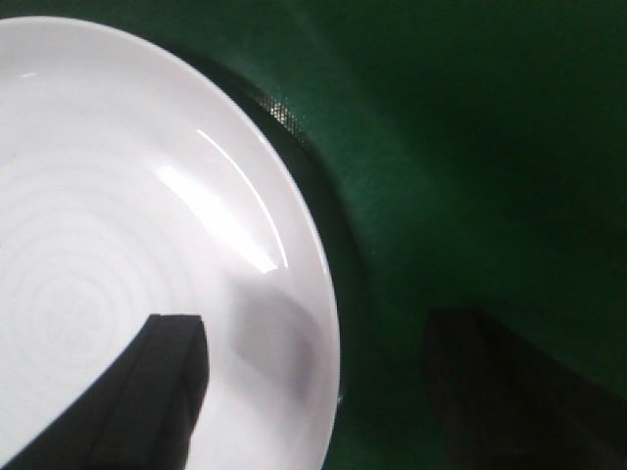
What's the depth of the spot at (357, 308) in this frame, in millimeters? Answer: 146 millimeters.
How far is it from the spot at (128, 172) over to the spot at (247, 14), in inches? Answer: 2.4 inches.
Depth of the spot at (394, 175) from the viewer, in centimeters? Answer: 14.1 centimeters.
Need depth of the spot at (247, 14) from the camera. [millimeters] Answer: 146 millimeters.
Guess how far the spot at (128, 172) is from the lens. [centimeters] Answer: 15.3 centimeters.
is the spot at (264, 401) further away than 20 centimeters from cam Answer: No.
